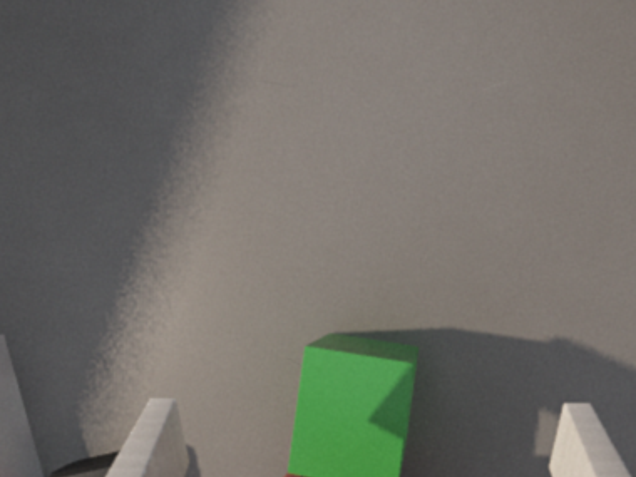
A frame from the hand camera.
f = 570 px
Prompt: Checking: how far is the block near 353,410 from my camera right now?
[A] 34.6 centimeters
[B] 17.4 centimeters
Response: [B]

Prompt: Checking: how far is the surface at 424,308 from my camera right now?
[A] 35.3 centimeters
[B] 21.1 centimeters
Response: [B]

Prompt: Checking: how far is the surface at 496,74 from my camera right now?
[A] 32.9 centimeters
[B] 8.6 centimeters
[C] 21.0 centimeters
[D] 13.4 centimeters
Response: [C]

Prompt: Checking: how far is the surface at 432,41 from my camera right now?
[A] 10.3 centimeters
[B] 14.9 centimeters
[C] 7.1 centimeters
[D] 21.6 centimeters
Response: [D]

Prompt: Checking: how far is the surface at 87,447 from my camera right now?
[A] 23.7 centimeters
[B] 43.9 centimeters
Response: [A]

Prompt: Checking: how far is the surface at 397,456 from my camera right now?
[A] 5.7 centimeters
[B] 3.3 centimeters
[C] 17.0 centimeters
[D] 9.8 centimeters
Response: [C]

